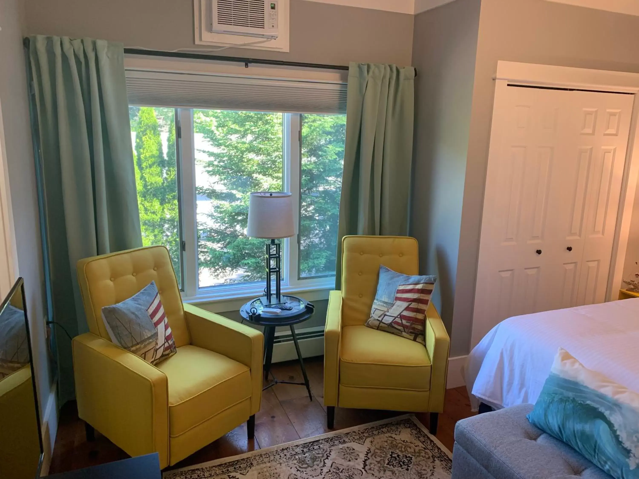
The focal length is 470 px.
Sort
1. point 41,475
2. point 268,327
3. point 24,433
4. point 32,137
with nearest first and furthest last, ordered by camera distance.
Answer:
point 24,433 < point 41,475 < point 32,137 < point 268,327

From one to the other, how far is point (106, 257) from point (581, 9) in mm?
2999

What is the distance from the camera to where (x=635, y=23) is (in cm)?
292

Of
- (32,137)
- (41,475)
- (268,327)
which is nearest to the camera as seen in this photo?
(41,475)

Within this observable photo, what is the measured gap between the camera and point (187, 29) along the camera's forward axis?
255cm

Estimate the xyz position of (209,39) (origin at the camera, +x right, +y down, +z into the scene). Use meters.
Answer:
(-0.60, -1.10, 2.57)

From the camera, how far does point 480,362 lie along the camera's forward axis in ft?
7.80

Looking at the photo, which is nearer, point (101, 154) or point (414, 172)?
point (101, 154)

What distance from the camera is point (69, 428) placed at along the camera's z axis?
7.98ft

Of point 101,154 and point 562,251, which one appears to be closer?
point 101,154

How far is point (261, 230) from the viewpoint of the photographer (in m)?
2.52

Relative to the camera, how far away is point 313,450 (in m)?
2.31

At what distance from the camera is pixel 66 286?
2.52m

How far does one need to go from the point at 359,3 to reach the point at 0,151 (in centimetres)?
219

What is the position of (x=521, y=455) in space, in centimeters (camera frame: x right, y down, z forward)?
(68, 73, 157)

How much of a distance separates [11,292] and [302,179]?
2104 mm

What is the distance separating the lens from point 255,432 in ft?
8.04

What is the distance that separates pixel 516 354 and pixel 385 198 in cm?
130

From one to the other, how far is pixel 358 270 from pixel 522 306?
3.61 feet

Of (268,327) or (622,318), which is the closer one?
(622,318)

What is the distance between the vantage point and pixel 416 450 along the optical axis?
7.60ft

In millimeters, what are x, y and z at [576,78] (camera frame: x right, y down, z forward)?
(1525, -957, 2771)

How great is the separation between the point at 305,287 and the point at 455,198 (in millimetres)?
1154
